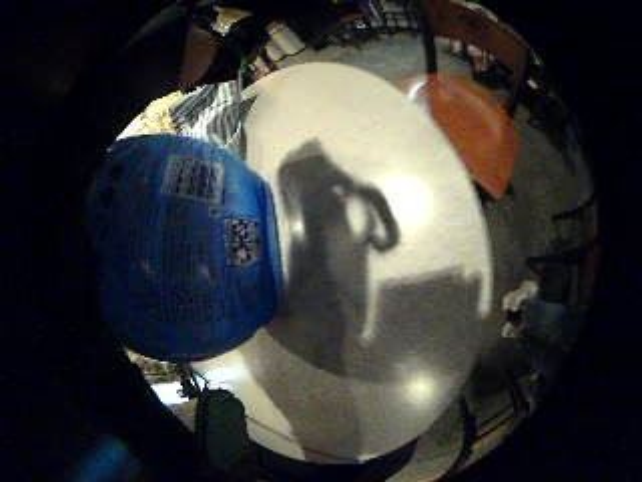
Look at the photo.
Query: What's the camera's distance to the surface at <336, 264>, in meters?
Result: 0.087 m
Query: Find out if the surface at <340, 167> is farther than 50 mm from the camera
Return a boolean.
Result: true
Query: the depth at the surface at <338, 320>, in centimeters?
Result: 8.2 cm
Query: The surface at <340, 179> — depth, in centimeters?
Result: 9.0 cm
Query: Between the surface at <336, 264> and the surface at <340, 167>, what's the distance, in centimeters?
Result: 5.9 cm
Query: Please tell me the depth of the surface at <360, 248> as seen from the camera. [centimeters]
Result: 8.1 cm
